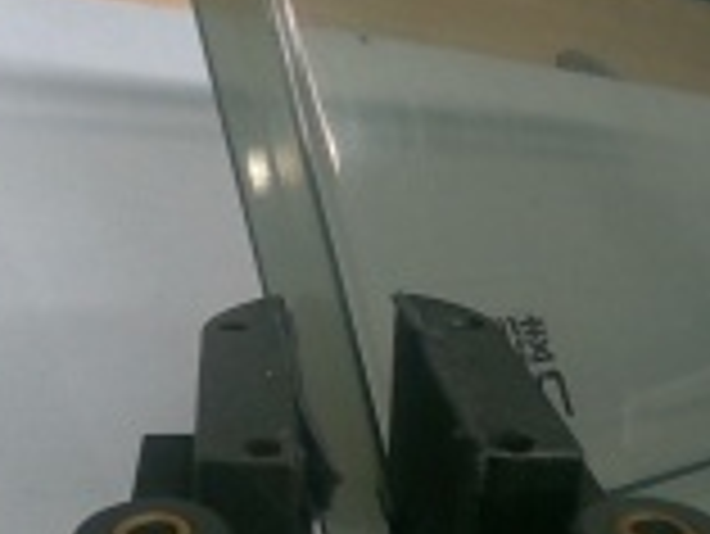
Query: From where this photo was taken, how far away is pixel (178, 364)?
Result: around 0.149 m
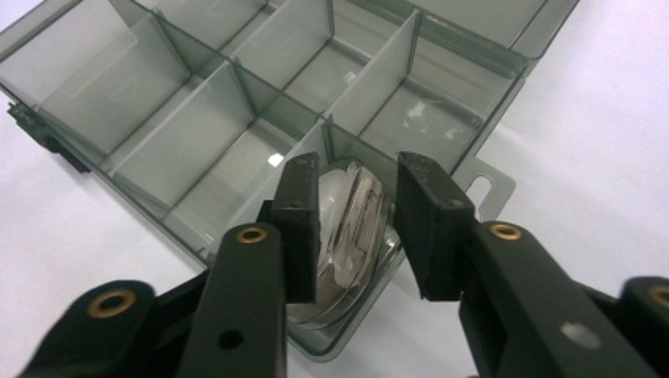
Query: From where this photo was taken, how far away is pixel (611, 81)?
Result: around 0.171 m
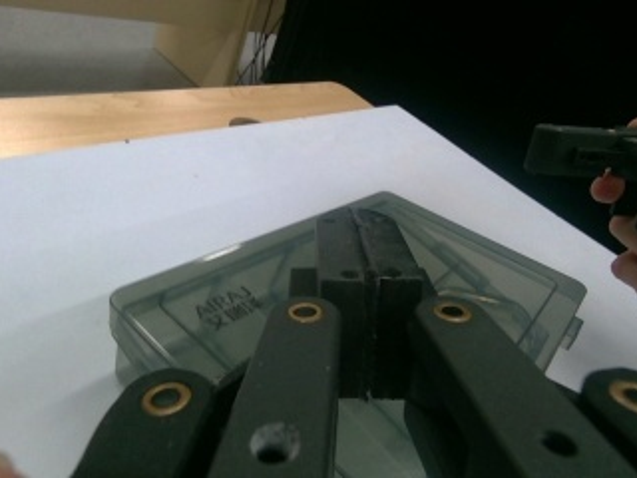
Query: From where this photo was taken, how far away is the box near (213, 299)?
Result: around 0.179 m
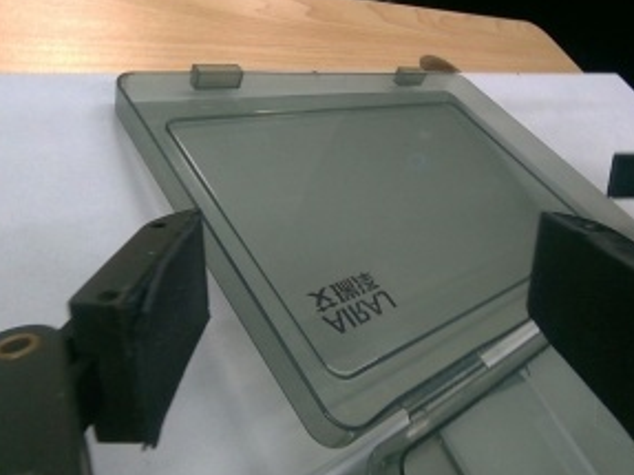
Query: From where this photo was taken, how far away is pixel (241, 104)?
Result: around 0.194 m
